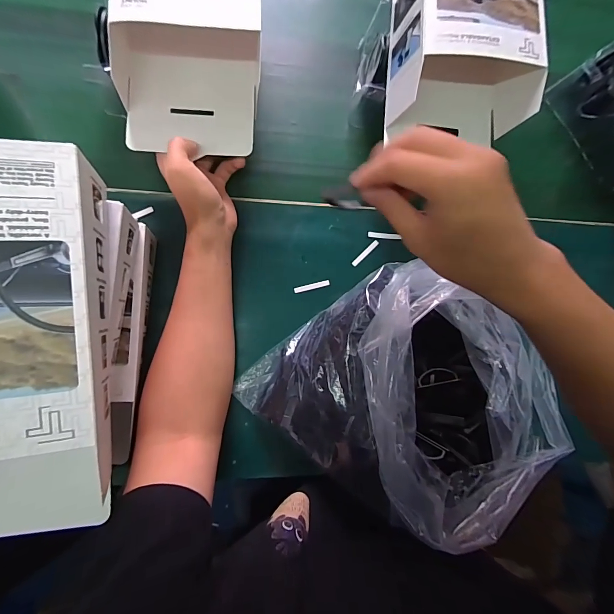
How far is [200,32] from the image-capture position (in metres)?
0.315

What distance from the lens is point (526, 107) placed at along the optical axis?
36.6cm

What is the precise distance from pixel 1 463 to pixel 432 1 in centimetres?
57.4

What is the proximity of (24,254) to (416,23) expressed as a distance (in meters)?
0.412

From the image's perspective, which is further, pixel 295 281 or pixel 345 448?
pixel 295 281

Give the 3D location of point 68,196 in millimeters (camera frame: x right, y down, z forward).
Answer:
(-135, -63, 190)

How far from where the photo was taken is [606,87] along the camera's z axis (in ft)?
1.476

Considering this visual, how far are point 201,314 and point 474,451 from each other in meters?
0.331

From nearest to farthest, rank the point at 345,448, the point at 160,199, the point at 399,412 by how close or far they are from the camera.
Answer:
the point at 399,412 → the point at 345,448 → the point at 160,199

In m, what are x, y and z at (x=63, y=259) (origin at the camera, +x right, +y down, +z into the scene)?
(-0.137, -0.027, 0.189)

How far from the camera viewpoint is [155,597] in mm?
219

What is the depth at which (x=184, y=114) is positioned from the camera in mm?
365

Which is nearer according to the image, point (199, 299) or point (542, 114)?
point (199, 299)

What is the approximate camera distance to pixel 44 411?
18.6 centimetres

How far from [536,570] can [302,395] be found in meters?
0.783

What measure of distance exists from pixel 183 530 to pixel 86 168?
0.260 m

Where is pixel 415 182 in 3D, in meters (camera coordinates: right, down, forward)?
(0.064, -0.073, 0.197)

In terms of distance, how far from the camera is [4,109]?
0.436 meters

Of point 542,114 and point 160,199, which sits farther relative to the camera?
point 542,114

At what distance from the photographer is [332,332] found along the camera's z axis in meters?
0.355

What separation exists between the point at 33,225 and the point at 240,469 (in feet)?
1.074

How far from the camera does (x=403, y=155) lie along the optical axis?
0.200 m

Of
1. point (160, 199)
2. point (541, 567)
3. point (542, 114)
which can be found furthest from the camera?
point (541, 567)
